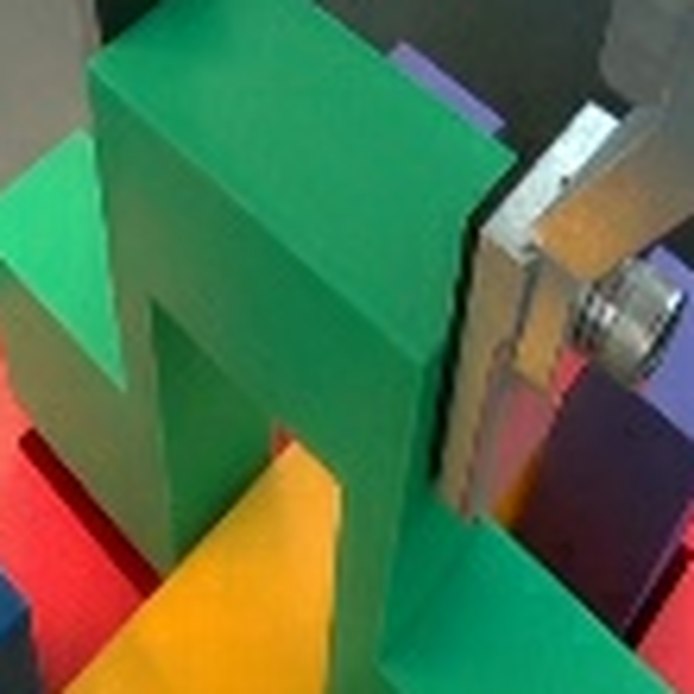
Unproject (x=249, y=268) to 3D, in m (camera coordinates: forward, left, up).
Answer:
(0.129, 0.013, 0.008)

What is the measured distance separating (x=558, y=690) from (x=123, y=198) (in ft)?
0.286

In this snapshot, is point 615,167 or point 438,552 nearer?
point 615,167

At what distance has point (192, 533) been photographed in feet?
0.656

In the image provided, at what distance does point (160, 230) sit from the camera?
0.465ft

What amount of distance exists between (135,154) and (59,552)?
0.349ft

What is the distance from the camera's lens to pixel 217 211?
12.9 centimetres

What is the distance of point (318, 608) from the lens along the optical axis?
189mm

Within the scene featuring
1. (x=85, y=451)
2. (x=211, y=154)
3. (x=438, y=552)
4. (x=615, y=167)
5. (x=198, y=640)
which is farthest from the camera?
(x=85, y=451)

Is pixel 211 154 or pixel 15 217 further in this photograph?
pixel 15 217

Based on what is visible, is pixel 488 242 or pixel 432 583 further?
pixel 432 583

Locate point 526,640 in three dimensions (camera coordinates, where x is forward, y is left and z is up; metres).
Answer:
(0.158, -0.029, -0.035)

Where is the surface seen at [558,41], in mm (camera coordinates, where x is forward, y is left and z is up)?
(347, -70, 76)

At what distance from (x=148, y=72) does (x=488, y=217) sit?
0.168 ft

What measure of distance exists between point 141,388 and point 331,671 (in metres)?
0.050

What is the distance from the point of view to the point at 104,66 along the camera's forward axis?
5.39 inches

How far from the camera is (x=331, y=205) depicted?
0.125 m

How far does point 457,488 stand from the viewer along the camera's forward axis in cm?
12.5

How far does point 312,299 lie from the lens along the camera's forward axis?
0.400 feet

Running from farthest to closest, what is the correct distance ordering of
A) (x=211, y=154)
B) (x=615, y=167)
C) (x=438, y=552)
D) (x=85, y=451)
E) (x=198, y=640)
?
(x=85, y=451) > (x=198, y=640) > (x=438, y=552) > (x=211, y=154) > (x=615, y=167)

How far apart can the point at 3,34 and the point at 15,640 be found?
0.949 feet

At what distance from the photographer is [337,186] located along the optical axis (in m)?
0.126

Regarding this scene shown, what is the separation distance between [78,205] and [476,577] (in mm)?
98
